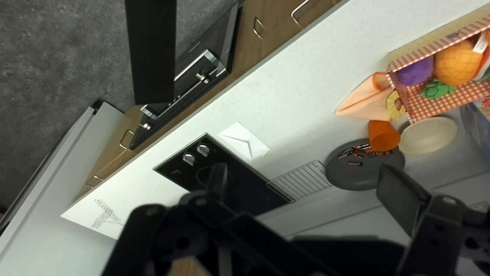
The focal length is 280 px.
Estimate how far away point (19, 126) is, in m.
2.27
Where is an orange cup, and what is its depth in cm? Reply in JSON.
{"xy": [383, 135], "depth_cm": 77.1}
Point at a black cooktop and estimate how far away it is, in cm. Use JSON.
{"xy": [245, 188], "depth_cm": 112.6}
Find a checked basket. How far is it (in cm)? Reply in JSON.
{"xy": [444, 103], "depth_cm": 66.5}
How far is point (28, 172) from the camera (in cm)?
272.1
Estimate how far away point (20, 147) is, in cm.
245.0
